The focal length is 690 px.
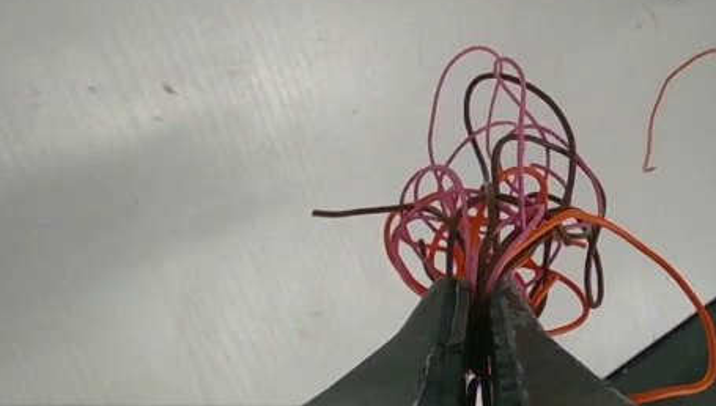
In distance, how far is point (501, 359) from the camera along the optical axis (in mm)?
93

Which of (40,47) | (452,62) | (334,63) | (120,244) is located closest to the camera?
(40,47)

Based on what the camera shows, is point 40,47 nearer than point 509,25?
Yes

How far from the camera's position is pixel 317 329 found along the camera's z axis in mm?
357

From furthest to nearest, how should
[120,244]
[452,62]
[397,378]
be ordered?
[452,62], [120,244], [397,378]

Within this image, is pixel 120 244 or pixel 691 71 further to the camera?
pixel 691 71

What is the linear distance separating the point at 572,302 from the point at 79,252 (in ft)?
0.95

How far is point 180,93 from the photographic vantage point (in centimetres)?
31.3

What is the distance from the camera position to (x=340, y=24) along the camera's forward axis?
1.115 feet

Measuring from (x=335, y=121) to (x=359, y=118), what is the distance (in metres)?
0.01

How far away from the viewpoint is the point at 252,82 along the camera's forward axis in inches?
12.81

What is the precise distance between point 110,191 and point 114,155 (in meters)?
0.01

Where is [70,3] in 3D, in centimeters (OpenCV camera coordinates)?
(-11.0, -7.7, 29.1)

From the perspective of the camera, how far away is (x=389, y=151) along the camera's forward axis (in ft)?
1.19

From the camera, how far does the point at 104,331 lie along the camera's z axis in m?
0.31

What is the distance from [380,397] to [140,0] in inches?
10.17

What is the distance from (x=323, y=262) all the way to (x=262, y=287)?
3.3 cm

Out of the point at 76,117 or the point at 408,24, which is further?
the point at 408,24

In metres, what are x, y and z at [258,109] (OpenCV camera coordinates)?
(-0.044, -0.043, 0.329)

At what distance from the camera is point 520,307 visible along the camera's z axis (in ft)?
0.39

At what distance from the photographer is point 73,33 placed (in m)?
0.29

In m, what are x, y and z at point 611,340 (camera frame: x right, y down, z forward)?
(0.179, 0.098, 0.462)

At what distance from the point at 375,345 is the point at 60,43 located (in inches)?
8.03
